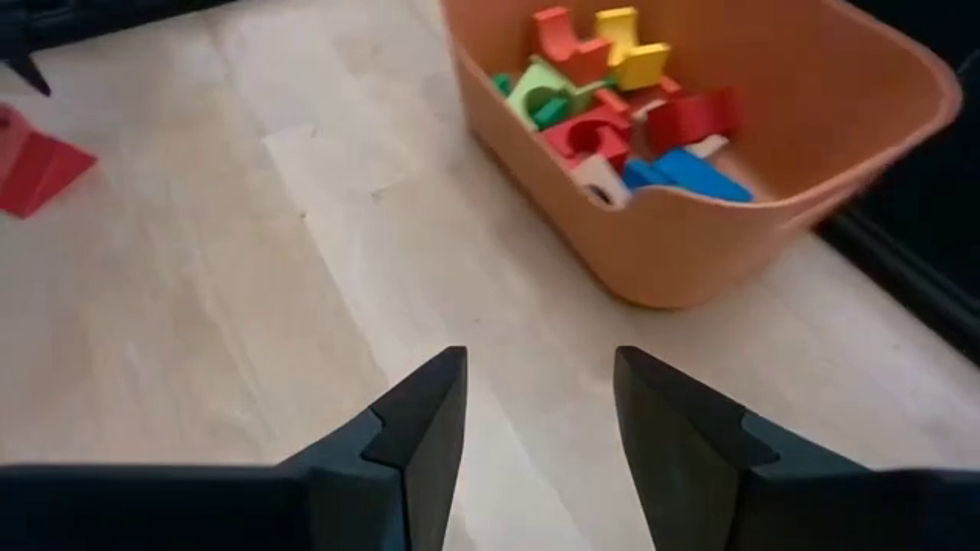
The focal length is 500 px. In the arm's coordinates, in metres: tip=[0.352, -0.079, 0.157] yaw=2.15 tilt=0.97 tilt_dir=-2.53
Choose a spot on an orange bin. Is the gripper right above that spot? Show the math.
Orange bin: at (735, 230)
Going straight down, the gripper lands at: (528, 507)
Gap right in the image ≈ 0.091 m
Gap up in the image ≈ 0.093 m
Image right, in the arm's axes = (cos(yaw), sin(yaw)) = (cos(2.15), sin(2.15)) = (-0.547, 0.837)
Image up, in the arm's axes = (-sin(yaw), cos(yaw)) = (-0.837, -0.547)
Move = gap right × image right + gap up × image up = 0.091 × (-0.547, 0.837) + 0.093 × (-0.837, -0.547) = (-0.128, 0.025) m
Goal = tip + move = (0.352, -0.079) + (-0.128, 0.025) = (0.224, -0.054) m
Distance to move = √((-0.128)² + 0.025²) = 0.130 m
Lined up (within 0.02 m)? 0.130 ≥ 0.02, so no
